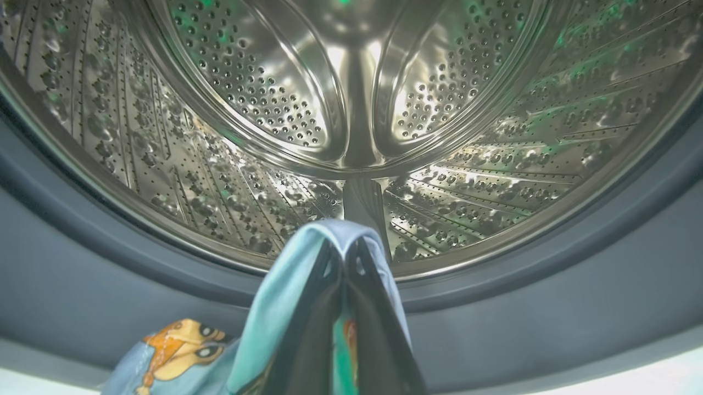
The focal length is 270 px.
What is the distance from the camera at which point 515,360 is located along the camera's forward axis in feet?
0.47

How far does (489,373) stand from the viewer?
0.479ft

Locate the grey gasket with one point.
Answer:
[83, 274]

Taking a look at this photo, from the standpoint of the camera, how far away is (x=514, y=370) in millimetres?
141

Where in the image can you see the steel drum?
[351,110]
